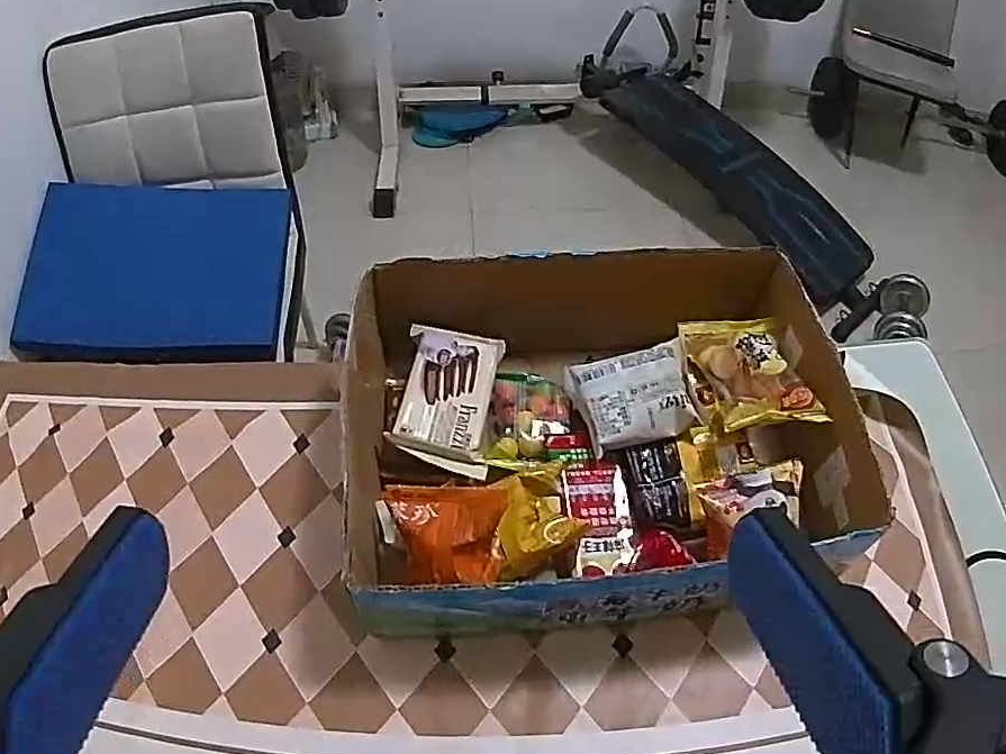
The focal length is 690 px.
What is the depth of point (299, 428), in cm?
55.6
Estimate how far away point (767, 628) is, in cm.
9.2
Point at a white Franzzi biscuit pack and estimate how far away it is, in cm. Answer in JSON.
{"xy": [445, 406], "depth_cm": 49.9}
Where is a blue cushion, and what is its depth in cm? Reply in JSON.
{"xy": [153, 271], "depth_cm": 99.5}
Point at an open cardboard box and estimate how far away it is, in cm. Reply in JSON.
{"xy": [576, 283], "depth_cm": 53.3}
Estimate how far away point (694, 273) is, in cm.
52.8
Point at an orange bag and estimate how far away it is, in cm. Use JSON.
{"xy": [445, 530], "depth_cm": 40.4}
